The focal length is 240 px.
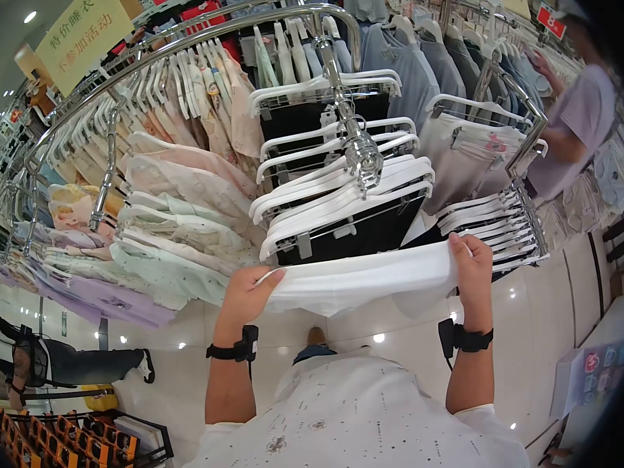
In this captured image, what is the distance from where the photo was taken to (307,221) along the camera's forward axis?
38.3 cm

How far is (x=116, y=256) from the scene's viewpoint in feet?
1.570

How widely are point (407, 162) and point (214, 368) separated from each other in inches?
20.00

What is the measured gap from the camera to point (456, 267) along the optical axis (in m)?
0.328

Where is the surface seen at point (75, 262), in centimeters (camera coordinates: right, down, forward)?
(-74.7, 10.3, 48.3)

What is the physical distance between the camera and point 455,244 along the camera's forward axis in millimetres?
327

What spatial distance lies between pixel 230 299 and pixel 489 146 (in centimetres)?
72.8

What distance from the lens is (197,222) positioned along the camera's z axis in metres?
0.504

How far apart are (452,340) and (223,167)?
2.200ft

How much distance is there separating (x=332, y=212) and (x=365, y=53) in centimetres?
73.0

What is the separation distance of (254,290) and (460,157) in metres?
0.526

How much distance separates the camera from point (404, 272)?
0.362 metres

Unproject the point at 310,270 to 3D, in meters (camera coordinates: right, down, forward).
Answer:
(-0.002, 0.056, 0.367)

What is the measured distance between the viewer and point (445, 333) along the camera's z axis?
1.149ft

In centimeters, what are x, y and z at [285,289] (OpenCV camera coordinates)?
(-4.1, 8.9, 37.6)

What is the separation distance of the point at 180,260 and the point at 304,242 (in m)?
0.284

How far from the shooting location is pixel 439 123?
49.1cm

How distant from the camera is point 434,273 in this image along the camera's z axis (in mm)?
346
